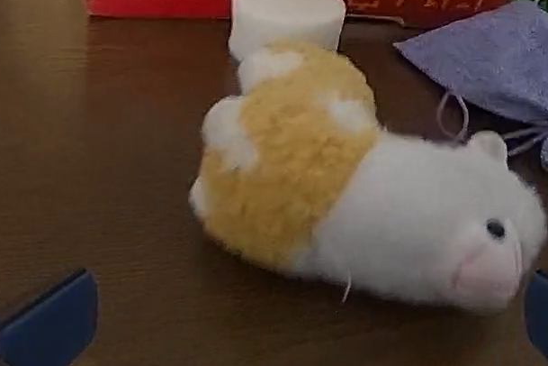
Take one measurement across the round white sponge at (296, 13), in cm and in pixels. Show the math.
Real span ≈ 6.0 cm
Edges: (231, 22), (344, 8)
Span in the image = √((344 - 231)² + (22 - 8)²) = 114 px
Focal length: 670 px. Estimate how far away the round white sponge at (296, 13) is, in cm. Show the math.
Depth = focal length × real span / span in the image = 670 × 6.0 / 114 = 35.3 cm
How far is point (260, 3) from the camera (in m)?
0.34
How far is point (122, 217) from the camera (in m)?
0.24
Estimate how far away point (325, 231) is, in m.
0.20
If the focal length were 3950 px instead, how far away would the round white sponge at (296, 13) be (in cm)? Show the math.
Depth = focal length × real span / span in the image = 3950 × 6.0 / 114 = 207.9 cm
